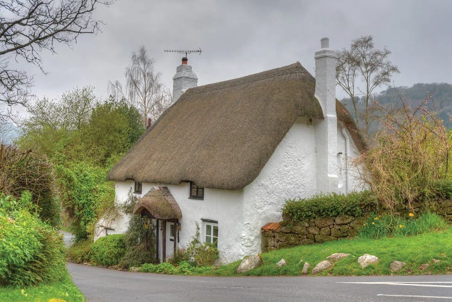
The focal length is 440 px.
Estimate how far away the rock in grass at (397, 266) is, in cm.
1049.2
